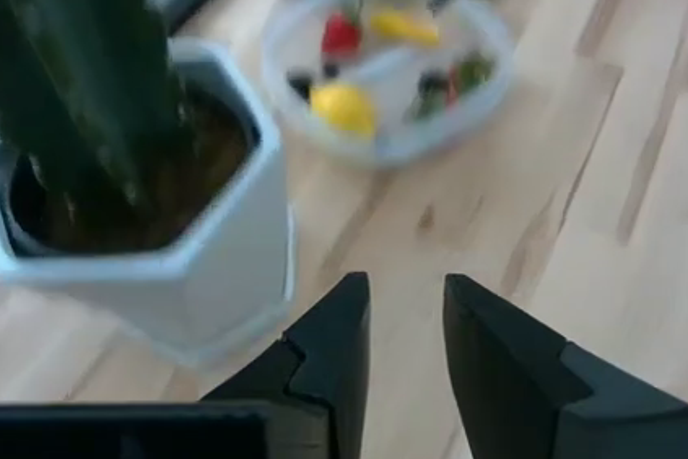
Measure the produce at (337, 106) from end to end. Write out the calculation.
Real size ≈ 5.2 cm
Opposite edges: (309, 99), (375, 116)
Size in the image = √((375 − 309)² + (116 − 99)²) = 68 px
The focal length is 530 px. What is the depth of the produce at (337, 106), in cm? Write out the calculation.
Distance from the camera = focal length × real size ÷ size in the image = 530 × 5.2 ÷ 68 = 40.5 cm
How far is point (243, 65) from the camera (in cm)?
47.2
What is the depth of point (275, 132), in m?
0.283
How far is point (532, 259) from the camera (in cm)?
37.7
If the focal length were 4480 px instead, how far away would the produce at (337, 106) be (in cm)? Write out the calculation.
Distance from the camera = focal length × real size ÷ size in the image = 4480 × 5.2 ÷ 68 = 342.6 cm
